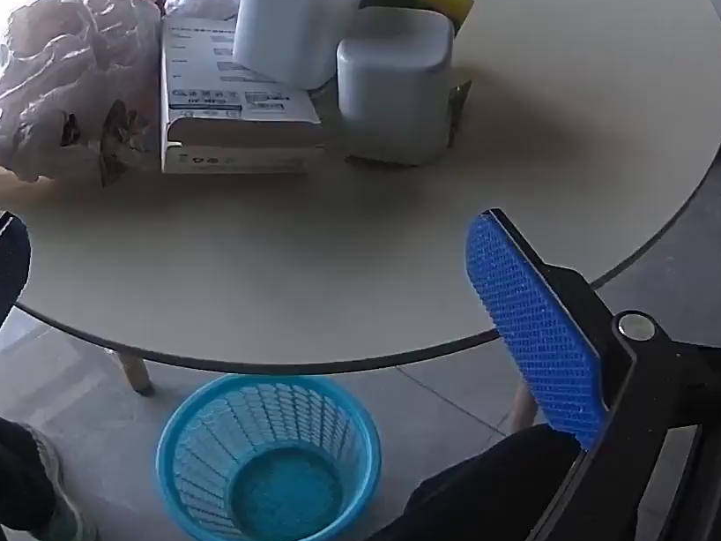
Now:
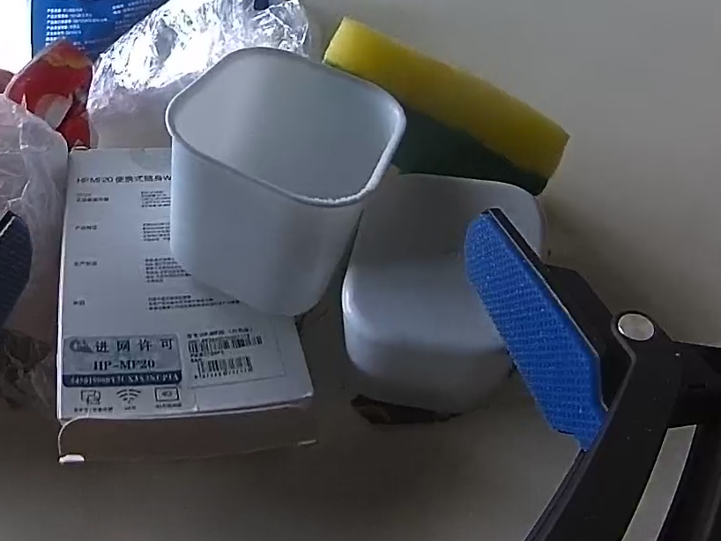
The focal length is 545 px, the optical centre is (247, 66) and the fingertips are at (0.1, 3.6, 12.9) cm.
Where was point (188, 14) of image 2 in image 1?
out of view
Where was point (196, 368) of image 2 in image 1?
[250, 105]
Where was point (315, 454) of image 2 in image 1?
[323, 191]
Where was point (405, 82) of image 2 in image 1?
out of view
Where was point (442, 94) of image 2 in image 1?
out of view
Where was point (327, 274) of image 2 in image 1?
[329, 54]
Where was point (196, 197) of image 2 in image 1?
[256, 1]
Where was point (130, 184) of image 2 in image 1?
[204, 33]
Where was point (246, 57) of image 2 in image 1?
out of view
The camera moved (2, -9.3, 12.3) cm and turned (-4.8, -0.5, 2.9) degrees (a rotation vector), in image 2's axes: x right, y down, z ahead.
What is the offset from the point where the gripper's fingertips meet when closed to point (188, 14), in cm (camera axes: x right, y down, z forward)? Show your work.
Same point in image 1: out of view, so can't triangulate
Estimated depth: about 23.0 cm
Right of the camera = (x - centre x) * depth / focal length = (188 - 247) * 23.0 / 545 = -2.5 cm
Down from the camera = (y - centre y) * depth / focal length = (14 - 66) * 23.0 / 545 = -2.2 cm
From the fingertips = (right, down, depth) - fingertips = (-2.5, -2.2, 23.0) - (0.1, 3.6, 12.9) = (-2.6, -5.8, 10.1) cm
Is that point where the fingertips would close? no
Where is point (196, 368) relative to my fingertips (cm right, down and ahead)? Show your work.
Same point in image 1: (250, 105)
Lens distortion: too large to triangulate
Estimated depth: about 14.2 cm
Right of the camera: about -1.5 cm
Down from the camera: about 8.9 cm
From the fingertips = (right, down, depth) - fingertips = (-1.5, 8.9, 14.2) - (0.1, 3.6, 12.9) = (-1.6, 5.3, 1.3) cm
Is that point where the fingertips would close? no
